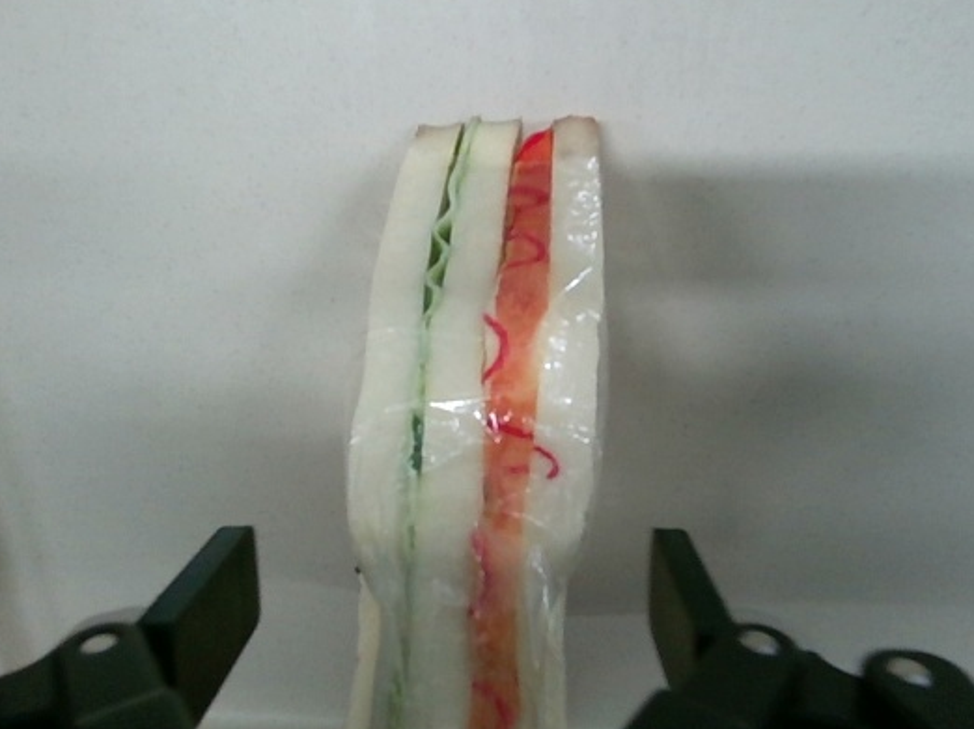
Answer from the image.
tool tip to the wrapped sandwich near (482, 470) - 0.043 m
